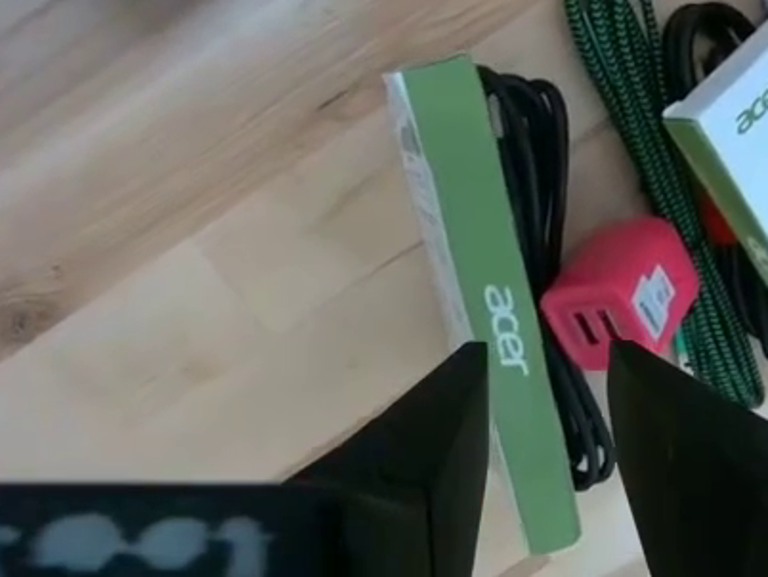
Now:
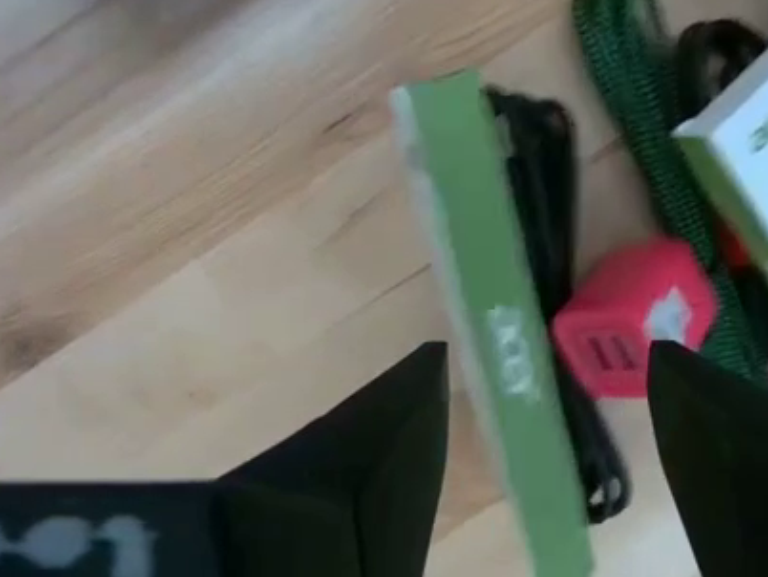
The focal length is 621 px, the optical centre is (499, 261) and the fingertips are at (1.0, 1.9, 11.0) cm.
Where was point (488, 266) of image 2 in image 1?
[481, 247]
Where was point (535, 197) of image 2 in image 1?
[525, 176]
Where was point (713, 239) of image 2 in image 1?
[697, 217]
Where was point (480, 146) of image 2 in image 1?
[478, 126]
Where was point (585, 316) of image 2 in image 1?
[572, 292]
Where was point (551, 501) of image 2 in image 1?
[540, 468]
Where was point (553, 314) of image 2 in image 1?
[542, 290]
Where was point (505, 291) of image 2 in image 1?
[500, 266]
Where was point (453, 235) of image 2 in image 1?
[446, 217]
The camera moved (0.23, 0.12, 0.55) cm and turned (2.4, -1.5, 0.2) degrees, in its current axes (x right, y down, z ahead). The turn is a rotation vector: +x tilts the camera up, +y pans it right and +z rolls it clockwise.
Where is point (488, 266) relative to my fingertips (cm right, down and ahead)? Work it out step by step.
Match in image 1: (481, 247)
Lens distortion: small
With the camera's turn undone = (481, 247) rotated by (-2.4, 1.5, -0.2) degrees = (497, 273)
Disparity in x = 497 - 488 = 9 px, too small to triangulate
Estimated depth ≈ 12.5 cm
Right of the camera = (x - centre x) × depth / focal length = (488 - 499) × 12.5 / 621 = -0.2 cm
Down from the camera = (y - centre y) × depth / focal length = (266 - 261) × 12.5 / 621 = 0.1 cm
From the fingertips = (right, down, depth) - fingertips = (-0.2, 0.1, 12.5) - (1.0, 1.9, 11.0) = (-1.2, -1.8, 1.5) cm
If I closed now, would that point be between the fingertips? no
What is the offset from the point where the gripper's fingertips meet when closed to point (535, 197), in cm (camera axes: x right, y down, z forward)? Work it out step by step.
Match in image 1: (525, 176)
Lens distortion: small
With the camera's turn undone = (525, 176) rotated by (-2.4, 1.5, -0.2) degrees = (541, 202)
Disparity in x = 541 - 535 = 6 px, too small to triangulate
Estimated depth ≈ 19.0 cm
Right of the camera = (x - centre x) × depth / focal length = (535 - 499) × 19.0 / 621 = 1.1 cm
Down from the camera = (y - centre y) × depth / focal length = (197 - 261) × 19.0 / 621 = -2.0 cm
From the fingertips = (right, down, depth) - fingertips = (1.1, -2.0, 19.0) - (1.0, 1.9, 11.0) = (0.1, -3.9, 8.0) cm
If I closed now, would that point be between the fingertips? no
